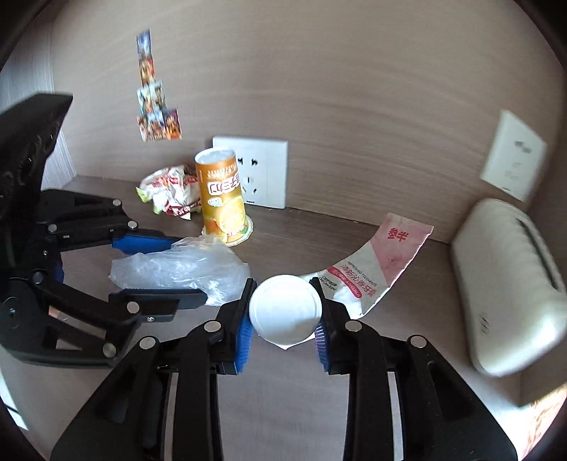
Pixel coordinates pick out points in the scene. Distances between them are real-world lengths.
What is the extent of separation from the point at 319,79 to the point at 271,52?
54 mm

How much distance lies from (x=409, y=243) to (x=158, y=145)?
334 millimetres

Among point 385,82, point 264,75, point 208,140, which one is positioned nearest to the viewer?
point 385,82

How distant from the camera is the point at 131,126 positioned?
0.254 meters

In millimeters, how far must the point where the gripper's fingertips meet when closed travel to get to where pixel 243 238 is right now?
107

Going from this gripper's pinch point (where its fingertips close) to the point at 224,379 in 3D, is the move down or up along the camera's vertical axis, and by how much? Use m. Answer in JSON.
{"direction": "down", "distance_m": 0.067}

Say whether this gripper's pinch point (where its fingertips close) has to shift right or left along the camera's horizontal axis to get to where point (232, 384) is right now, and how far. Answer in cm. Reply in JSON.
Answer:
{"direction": "left", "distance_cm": 3.6}

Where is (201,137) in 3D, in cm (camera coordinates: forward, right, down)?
(24.2, -10.2, -12.1)

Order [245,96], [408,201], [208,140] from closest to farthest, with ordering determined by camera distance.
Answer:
[245,96] → [408,201] → [208,140]

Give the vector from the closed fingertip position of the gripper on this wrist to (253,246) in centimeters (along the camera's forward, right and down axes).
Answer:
(9.0, -3.0, -2.3)

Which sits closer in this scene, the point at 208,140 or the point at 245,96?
the point at 245,96

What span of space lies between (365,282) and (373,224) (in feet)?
0.436

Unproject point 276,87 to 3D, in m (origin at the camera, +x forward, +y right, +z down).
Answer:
(0.179, -0.005, -0.142)

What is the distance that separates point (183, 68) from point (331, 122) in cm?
18.4

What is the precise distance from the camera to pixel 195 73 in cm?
18.3

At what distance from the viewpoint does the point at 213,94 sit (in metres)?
0.198

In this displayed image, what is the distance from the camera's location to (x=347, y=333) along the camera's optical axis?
0.073 m

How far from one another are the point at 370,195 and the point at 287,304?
0.602 ft

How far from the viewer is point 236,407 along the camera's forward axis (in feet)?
0.362

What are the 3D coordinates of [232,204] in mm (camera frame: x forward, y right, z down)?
(193, -45, -26)

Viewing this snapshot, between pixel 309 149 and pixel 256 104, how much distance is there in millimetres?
73

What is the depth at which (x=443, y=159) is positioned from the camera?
0.168 meters

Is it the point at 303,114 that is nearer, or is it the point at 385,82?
the point at 385,82

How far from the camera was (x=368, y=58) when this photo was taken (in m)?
0.134

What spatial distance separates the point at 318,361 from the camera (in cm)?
13.9

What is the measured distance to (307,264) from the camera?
0.205 meters

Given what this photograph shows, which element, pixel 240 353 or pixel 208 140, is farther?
pixel 208 140
